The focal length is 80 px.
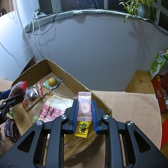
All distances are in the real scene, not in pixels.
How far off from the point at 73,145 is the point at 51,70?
0.799 feet

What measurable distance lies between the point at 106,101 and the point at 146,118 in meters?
0.135

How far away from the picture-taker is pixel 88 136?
142mm

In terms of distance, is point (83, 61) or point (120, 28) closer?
point (120, 28)

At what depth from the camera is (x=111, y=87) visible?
841 mm

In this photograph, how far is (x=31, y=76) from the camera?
0.757 feet

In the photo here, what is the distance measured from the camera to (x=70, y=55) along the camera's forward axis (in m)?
0.597

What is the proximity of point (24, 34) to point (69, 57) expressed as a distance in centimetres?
47.8

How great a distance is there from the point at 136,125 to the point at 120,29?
496 millimetres

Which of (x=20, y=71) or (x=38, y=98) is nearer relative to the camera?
(x=38, y=98)

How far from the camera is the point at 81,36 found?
45.7 centimetres

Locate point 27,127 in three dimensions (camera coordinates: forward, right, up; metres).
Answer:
(0.137, -0.137, -0.109)

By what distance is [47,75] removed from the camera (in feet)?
0.884

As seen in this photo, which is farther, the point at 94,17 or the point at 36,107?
the point at 94,17

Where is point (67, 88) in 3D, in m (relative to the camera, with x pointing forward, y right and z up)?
(0.233, -0.049, -0.013)

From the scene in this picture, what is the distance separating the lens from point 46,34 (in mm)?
460

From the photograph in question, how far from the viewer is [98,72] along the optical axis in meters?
0.698
